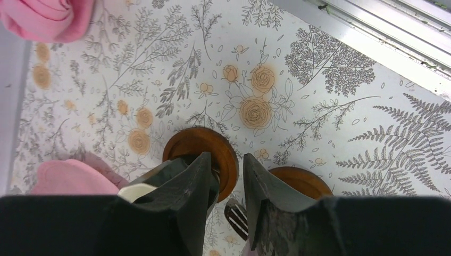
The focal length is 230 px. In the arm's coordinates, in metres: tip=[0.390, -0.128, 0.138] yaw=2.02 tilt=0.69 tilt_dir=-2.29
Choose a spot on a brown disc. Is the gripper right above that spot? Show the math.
Brown disc: at (198, 140)
Going straight down, the gripper lands at: (262, 119)
Offset right in the picture ≈ -0.081 m
Offset up in the picture ≈ -0.029 m
Picture right, in the arm's axes = (cos(yaw), sin(yaw)) = (cos(2.02), sin(2.02)) = (-0.434, 0.901)
Picture up, in the arm's axes = (-sin(yaw), cos(yaw)) = (-0.901, -0.434)
Move = offset right · picture right + offset up · picture up = -0.081 · (-0.434, 0.901) + (-0.029) · (-0.901, -0.434) = (0.061, -0.060) m
New position = tip + move = (0.390, -0.128) + (0.061, -0.060) = (0.451, -0.188) m
Distance to move = √(0.061² + (-0.060)²) = 0.086 m
Lined up (within 0.02 m)? 0.086 ≥ 0.02, so no
